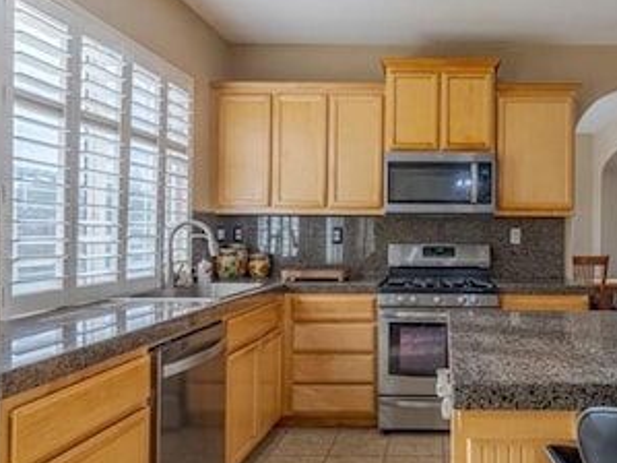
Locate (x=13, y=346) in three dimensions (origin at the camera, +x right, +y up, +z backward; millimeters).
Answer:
(-768, -311, -1776)

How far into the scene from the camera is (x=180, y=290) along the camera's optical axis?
11.6ft

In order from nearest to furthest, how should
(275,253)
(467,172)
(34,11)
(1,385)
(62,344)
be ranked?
(1,385)
(62,344)
(34,11)
(467,172)
(275,253)

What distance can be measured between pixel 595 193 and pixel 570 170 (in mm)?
4673

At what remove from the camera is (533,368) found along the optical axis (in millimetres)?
1255

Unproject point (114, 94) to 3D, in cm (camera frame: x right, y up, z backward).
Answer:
(-88, 65, -301)

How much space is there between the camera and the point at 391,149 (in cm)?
386

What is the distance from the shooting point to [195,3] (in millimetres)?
3756

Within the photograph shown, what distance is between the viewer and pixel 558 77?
157 inches

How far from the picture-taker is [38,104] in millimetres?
2491

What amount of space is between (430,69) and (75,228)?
7.67 feet

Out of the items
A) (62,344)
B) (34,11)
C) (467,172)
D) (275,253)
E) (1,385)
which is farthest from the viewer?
(275,253)

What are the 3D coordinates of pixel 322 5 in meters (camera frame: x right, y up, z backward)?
(0.12, 1.38, -3.59)

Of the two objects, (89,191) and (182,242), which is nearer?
(89,191)

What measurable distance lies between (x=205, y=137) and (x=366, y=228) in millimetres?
1266

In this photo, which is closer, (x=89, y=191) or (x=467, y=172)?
(x=89, y=191)

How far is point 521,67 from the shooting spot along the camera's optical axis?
405cm

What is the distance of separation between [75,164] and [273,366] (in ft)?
5.27

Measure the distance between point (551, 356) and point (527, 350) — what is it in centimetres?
9

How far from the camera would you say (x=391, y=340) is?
3604 mm

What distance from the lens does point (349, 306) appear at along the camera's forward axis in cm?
374

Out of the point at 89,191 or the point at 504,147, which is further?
the point at 504,147

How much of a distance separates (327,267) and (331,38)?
1659mm
